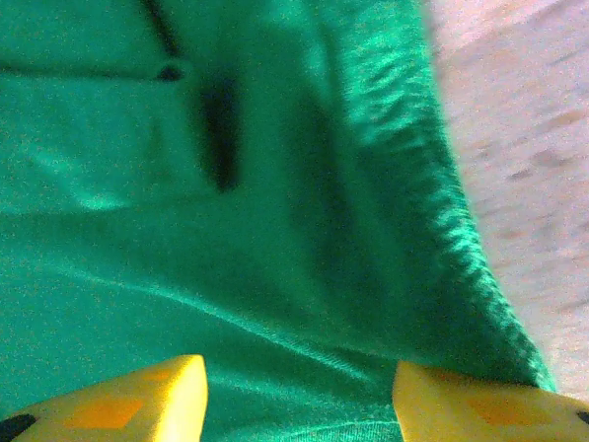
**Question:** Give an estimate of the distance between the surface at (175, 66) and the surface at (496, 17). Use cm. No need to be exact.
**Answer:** 7 centimeters

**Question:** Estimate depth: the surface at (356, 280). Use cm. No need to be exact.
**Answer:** The depth is 9 centimeters.

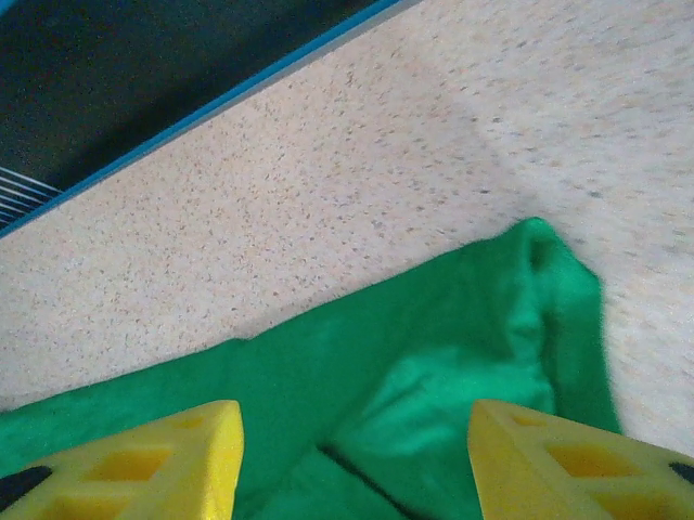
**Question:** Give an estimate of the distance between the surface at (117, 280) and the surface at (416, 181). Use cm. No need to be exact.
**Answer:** 30 centimeters

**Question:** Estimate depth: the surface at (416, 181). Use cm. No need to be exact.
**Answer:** The depth is 27 centimeters.

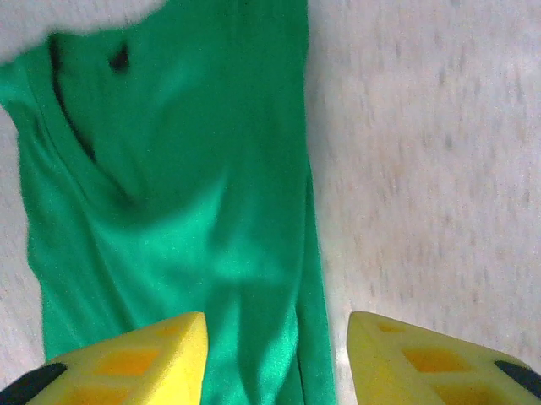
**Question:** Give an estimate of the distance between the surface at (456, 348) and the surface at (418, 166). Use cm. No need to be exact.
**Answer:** 11 centimeters

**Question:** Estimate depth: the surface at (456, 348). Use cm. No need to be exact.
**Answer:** The depth is 7 centimeters.

